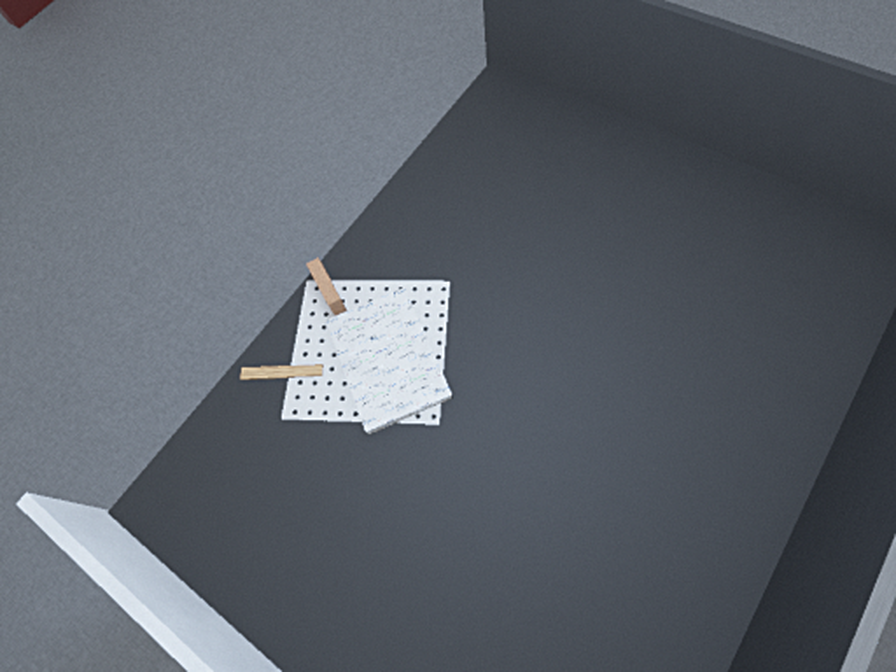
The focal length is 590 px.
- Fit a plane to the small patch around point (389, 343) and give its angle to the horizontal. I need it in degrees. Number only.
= 0
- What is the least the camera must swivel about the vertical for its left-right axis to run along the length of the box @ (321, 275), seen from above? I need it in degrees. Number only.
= 61
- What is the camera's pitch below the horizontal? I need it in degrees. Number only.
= 65
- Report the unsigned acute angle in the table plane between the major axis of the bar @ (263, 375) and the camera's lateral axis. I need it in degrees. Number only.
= 1
